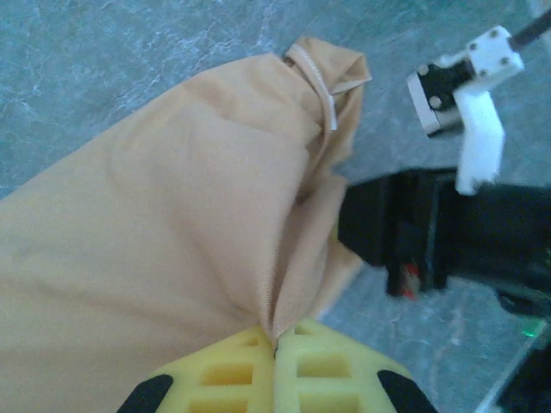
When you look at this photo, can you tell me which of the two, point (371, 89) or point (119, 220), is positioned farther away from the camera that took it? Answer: point (371, 89)
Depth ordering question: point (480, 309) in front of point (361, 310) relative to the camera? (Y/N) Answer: N
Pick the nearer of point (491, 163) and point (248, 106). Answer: point (491, 163)
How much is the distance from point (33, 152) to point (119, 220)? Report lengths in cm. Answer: 6.8
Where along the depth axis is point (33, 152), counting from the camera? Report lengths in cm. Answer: 20.6
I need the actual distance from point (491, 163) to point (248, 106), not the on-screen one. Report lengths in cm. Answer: 15.4
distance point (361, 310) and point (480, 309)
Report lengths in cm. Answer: 15.0
